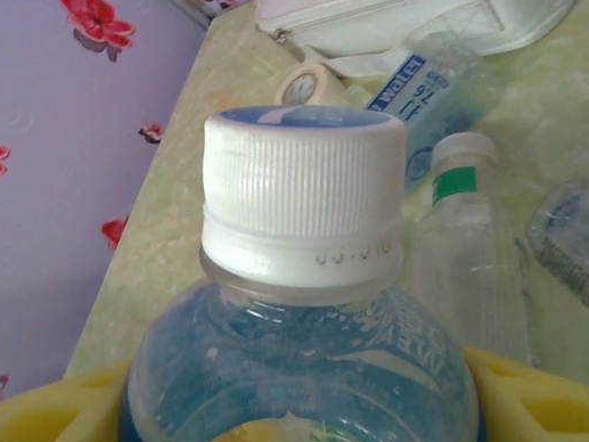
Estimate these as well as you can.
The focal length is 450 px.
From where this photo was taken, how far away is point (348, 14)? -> 33.1 cm
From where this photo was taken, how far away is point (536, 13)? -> 28.9 cm
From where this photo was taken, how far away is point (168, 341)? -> 8.1 cm
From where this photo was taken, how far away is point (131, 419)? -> 7.4 cm
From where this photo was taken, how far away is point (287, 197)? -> 6.6 cm
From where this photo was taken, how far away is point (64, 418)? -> 7.2 cm
